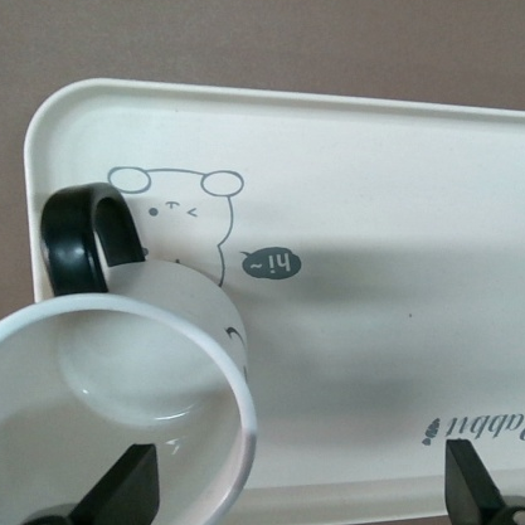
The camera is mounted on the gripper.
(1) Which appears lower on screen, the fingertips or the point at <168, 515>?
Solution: In the frame, the point at <168, 515> appears lower than the fingertips.
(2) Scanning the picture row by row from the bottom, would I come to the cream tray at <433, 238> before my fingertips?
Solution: No.
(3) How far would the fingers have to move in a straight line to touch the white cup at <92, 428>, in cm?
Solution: The white cup at <92, 428> is 10.5 centimetres away.
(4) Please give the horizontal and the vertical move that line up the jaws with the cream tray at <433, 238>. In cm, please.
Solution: The offset is 6.1 centimetres right and 7.0 centimetres up.
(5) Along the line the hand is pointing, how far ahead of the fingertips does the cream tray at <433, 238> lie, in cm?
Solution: Something like 9.4 centimetres.
